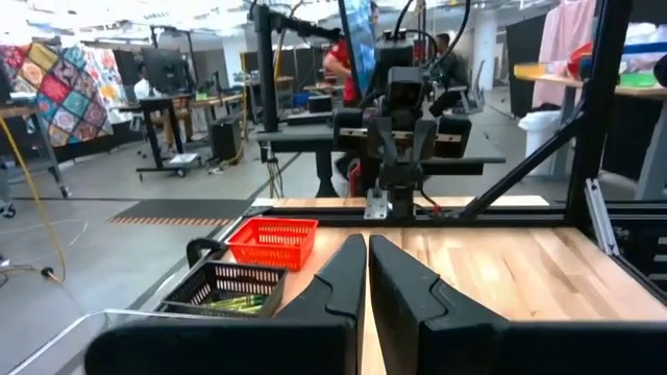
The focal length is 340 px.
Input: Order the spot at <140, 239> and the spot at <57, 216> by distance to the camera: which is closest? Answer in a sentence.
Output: The spot at <140, 239> is closer to the camera.
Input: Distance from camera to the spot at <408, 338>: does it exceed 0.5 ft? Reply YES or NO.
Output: NO
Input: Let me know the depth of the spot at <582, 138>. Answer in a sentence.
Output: Its depth is about 2.1 ft.
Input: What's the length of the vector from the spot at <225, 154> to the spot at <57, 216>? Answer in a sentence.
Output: They're about 6.2 ft apart.
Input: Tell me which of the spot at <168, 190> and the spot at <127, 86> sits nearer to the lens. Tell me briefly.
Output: Should be the spot at <168, 190>.
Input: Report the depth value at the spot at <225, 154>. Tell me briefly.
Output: Close to 14.7 ft.
